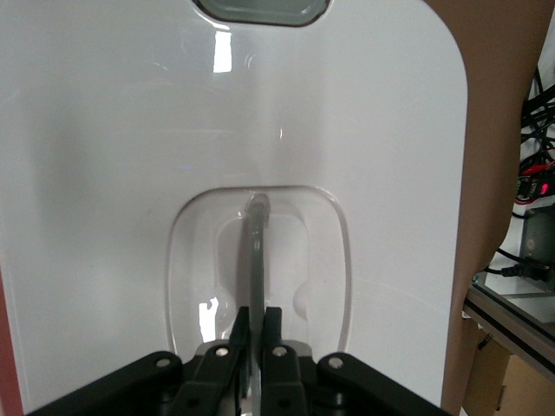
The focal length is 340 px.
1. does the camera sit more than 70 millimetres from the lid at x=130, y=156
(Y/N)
Y.
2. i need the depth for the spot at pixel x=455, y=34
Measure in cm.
~40.9 centimetres.
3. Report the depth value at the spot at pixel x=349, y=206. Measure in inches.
~6.9 inches.
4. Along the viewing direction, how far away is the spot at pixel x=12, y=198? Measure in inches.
~6.6 inches.
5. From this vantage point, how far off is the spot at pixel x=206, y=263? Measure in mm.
~172 millimetres.
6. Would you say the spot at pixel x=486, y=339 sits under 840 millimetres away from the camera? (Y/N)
Y.
